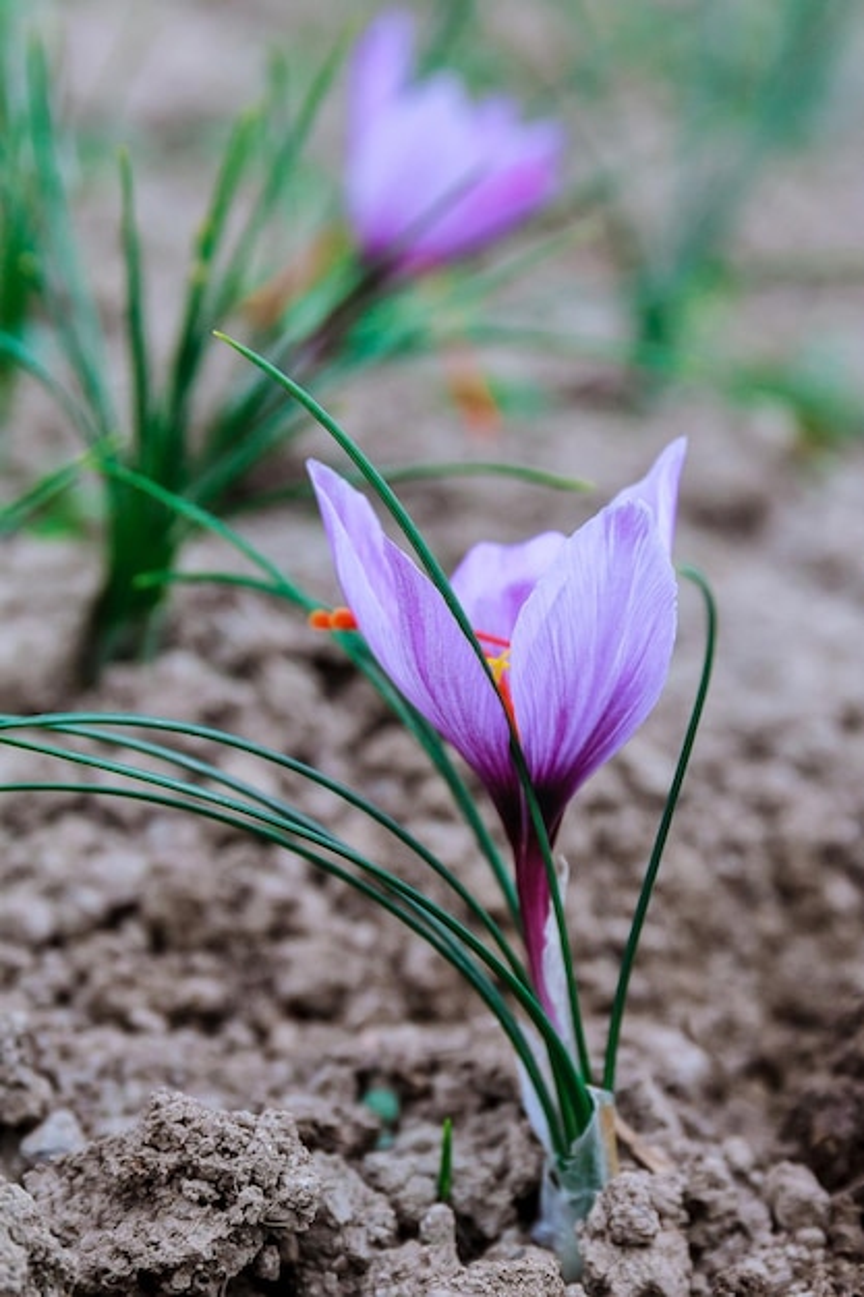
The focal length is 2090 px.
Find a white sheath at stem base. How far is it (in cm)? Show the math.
Pixel: (577, 1186)
Edge pixels: (564, 1281), (608, 1090)
Span in the image = sqrt((608 - 564)**2 + (1281 - 1090)**2) = 196 px
Actual span ~ 2.5 cm
Distance = focal length * actual span / span in the image = 2090 * 2.5 / 196 = 26.7 cm
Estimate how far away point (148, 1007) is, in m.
0.31
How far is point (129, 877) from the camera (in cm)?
32.8
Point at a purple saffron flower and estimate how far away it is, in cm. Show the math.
Pixel: (533, 651)
Edge pixels: (504, 548), (562, 1028)
Span in the image = sqrt((562 - 504)**2 + (1028 - 548)**2) = 483 px
Actual span ~ 5.6 cm
Distance = focal length * actual span / span in the image = 2090 * 5.6 / 483 = 24.2 cm
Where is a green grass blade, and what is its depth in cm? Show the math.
Pixel: (661, 829)
Edge pixels: (603, 1086), (703, 577)
Span in the image = sqrt((703 - 603)**2 + (1086 - 577)**2) = 519 px
Actual span ~ 6.3 cm
Distance = focal length * actual span / span in the image = 2090 * 6.3 / 519 = 25.4 cm
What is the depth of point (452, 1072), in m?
0.30
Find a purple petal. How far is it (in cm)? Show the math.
Pixel: (413, 630)
Edge pixels: (309, 465), (508, 784)
Span in the image = sqrt((508 - 309)**2 + (784 - 465)**2) = 376 px
Actual span ~ 4.4 cm
Distance = focal length * actual span / span in the image = 2090 * 4.4 / 376 = 24.5 cm
